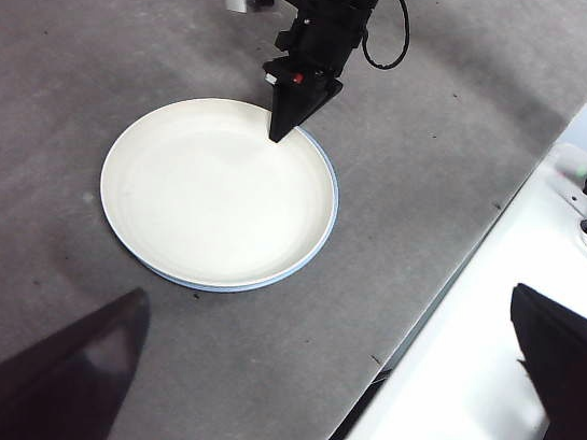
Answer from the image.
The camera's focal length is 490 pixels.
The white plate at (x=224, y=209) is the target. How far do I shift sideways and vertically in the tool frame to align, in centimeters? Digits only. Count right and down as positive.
(-10.2, 11.2)
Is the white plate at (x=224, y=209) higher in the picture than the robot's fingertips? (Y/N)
Y.
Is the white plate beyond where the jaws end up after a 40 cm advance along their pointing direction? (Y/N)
N.
